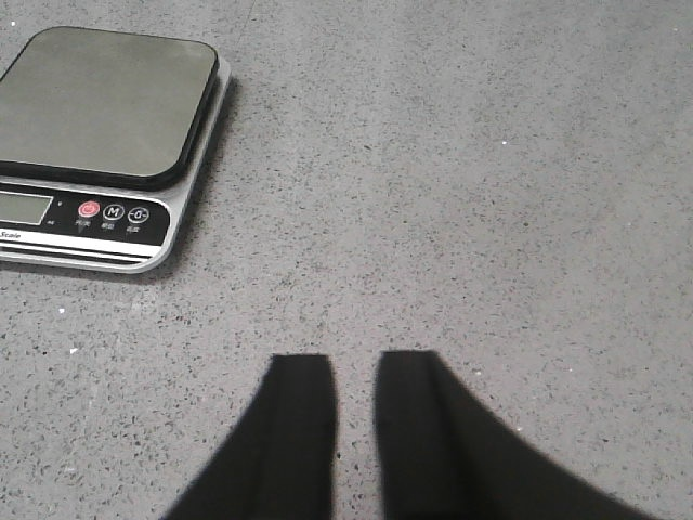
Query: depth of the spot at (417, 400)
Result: About 9.0 centimeters.
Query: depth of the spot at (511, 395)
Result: About 29.5 centimeters.
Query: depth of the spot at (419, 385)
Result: About 9.5 centimeters.
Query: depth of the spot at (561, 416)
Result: About 29.0 centimeters.
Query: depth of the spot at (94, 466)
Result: About 25.7 centimeters.
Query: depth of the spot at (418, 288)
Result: About 33.2 centimeters.
